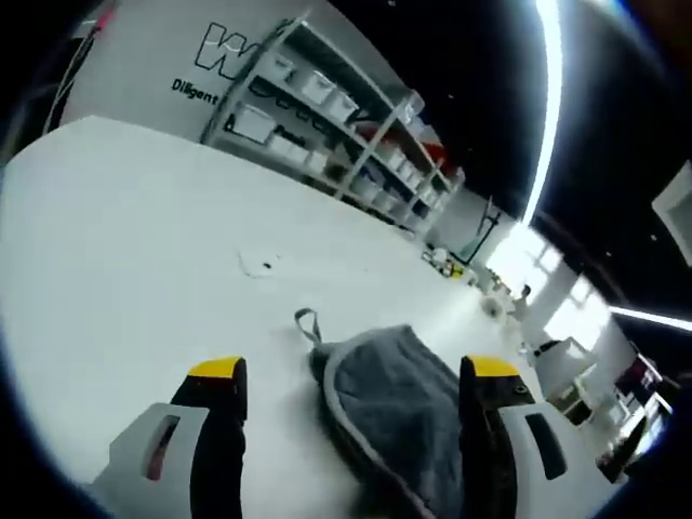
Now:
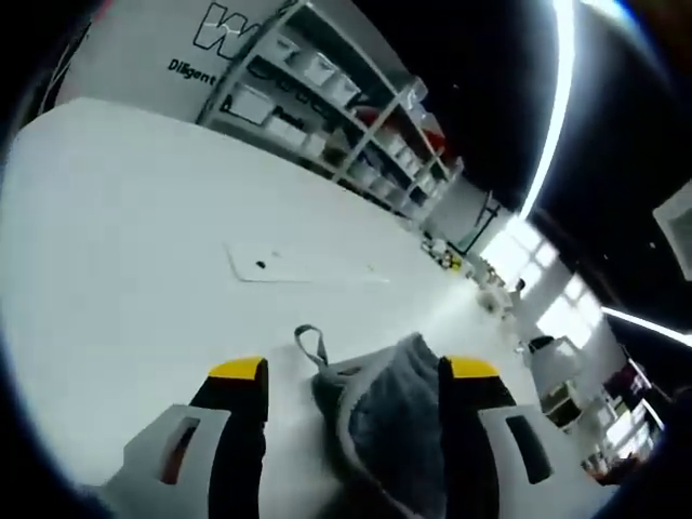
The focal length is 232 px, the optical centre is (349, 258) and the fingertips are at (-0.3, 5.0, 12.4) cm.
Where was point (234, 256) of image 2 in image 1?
[242, 256]
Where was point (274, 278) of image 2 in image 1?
[275, 274]
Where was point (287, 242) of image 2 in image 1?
[287, 246]
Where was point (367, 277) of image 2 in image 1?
[364, 276]
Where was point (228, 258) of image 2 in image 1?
[238, 259]
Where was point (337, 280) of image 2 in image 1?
[333, 277]
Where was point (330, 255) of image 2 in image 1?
[326, 257]
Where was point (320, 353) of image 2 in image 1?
[315, 330]
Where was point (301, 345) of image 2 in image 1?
[300, 326]
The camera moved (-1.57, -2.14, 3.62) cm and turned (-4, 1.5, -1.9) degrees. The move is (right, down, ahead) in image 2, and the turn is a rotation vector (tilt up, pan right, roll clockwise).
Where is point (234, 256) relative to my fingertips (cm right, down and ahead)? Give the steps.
Match in image 1: (242, 256)
Lens distortion: small
With the camera's turn undone = (242, 256) rotated by (4, -1.5, 1.9) degrees = (235, 236)
Shift in y = 236 - 256 = -20 px
Pixels from centre = 236 - 258 = -22 px
Depth = (focal length · move down - pixels from centre · move ahead) / shift = (232 · (-2.14) - (-22) · 3.62) / (-20) = (-496.48 - (-79.64)) / (-20) = -416.84 / (-20) = 20.8 cm
Right of the camera ≈ -11.4 cm
Down from the camera ≈ -0.2 cm
Offset = (right, down, depth) - fingertips = (-11.4, -0.2, 20.8) - (-0.3, 5.0, 12.4) = (-11.1, -5.2, 8.4) cm
Between the fingers? no
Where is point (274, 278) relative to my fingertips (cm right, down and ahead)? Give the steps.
Match in image 1: (275, 274)
Lens distortion: small
With the camera's turn undone = (275, 274) rotated by (4, -1.5, 1.9) degrees = (268, 255)
Shift in y = 255 - 278 = -23 px
Pixels from centre = 255 - 258 = -3 px
Depth = (focal length · move down - pixels from centre · move ahead) / shift = (232 · (-2.14) - (-3) · 3.62) / (-23) = (-496.48 - (-10.86)) / (-23) = -485.62 / (-23) = 21.1 cm
Right of the camera ≈ -7.2 cm
Down from the camera ≈ 1.8 cm
Offset = (right, down, depth) - fingertips = (-7.2, 1.8, 21.1) - (-0.3, 5.0, 12.4) = (-6.9, -3.2, 8.7) cm
Between the fingers? no
